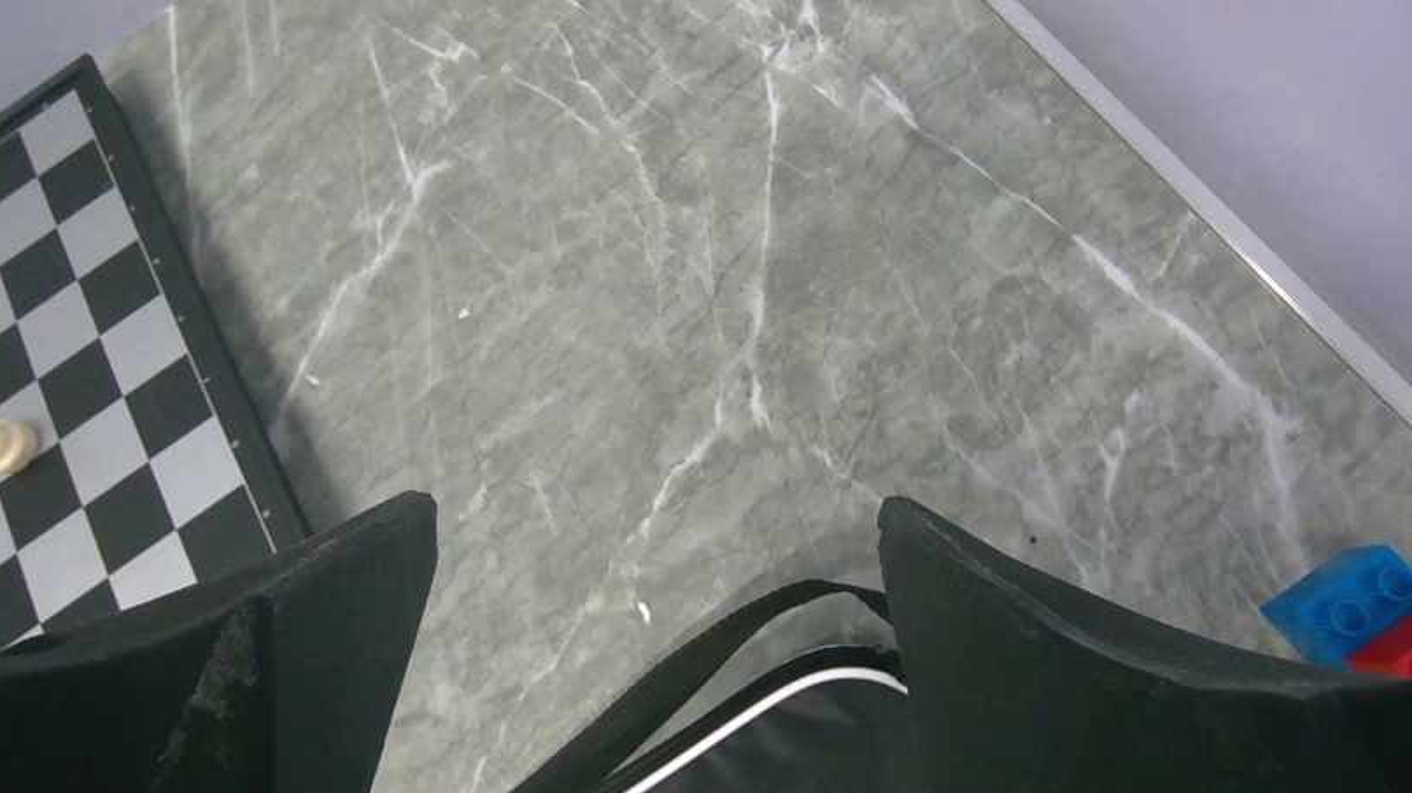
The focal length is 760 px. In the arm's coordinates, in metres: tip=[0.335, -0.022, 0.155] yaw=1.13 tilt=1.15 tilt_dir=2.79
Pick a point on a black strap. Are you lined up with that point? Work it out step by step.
Black strap: pixel (594, 753)
Going straight down, the gripper lands at: (752, 567)
Gap right in the picture ≈ -0.057 m
Gap up in the picture ≈ -0.064 m
Picture right, in the arm's axes = (cos(yaw), sin(yaw)) = (cos(1.13), sin(1.13)) = (0.427, 0.904)
Picture up, in the arm's axes = (-sin(yaw), cos(yaw)) = (-0.904, 0.427)
Move = gap right * picture right + gap up * picture up = -0.057 * (0.427, 0.904) + (-0.064) * (-0.904, 0.427) = (0.034, -0.079) m
New position = tip + move = (0.335, -0.022) + (0.034, -0.079) = (0.369, -0.101) m
Distance to move = sqrt(0.034^2 + (-0.079)^2) = 0.086 m
Lined up (within 0.02 m)? 0.086 >= 0.02, so no
